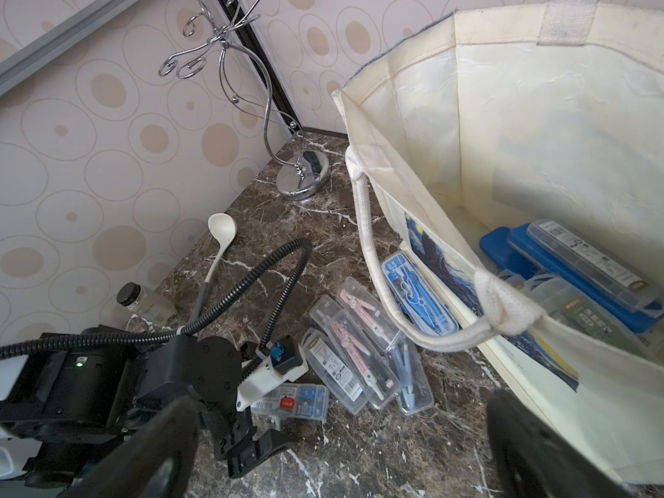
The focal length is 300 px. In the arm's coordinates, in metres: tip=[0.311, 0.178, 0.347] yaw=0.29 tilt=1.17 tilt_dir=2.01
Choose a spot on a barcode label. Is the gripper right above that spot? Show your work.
Barcode label: at (331, 363)
Where the gripper would land: (439, 474)
Error right in the image ≈ -0.129 m
Error up in the image ≈ 0.123 m
Image right, in the arm's axes = (cos(yaw), sin(yaw)) = (cos(0.29), sin(0.29)) = (0.958, 0.286)
Image up, in the arm's axes = (-sin(yaw), cos(yaw)) = (-0.286, 0.958)
Move = error right * image right + error up * image up = -0.129 * (0.958, 0.286) + 0.123 * (-0.286, 0.958) = (-0.159, 0.081) m
Goal = tip + move = (0.311, 0.178) + (-0.159, 0.081) = (0.152, 0.259) m
Length of the move = sqrt((-0.159)^2 + 0.081^2) = 0.178 m
Lined up (within 0.02 m)? 0.178 >= 0.02, so no
